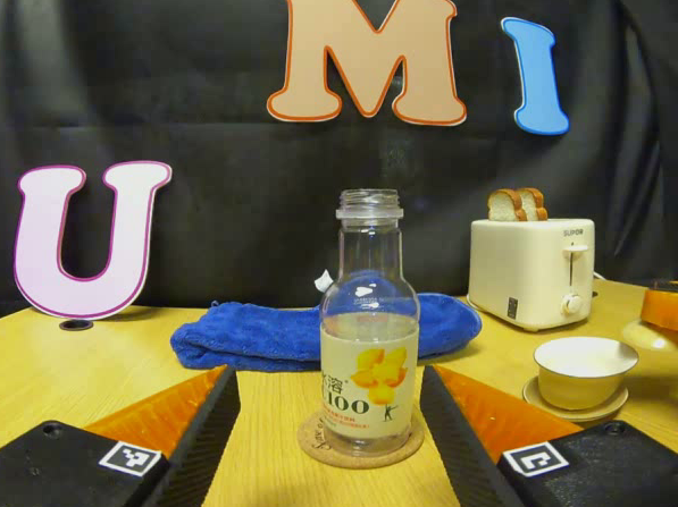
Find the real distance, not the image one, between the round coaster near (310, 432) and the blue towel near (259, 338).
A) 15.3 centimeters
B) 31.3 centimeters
A
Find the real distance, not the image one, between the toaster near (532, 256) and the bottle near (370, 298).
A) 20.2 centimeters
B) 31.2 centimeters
B
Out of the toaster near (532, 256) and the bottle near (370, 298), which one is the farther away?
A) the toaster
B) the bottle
A
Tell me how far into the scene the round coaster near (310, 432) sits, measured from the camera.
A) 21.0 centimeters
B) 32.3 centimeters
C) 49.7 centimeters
A
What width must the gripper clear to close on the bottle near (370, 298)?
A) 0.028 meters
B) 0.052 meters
B
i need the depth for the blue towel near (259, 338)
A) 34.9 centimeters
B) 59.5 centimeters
A
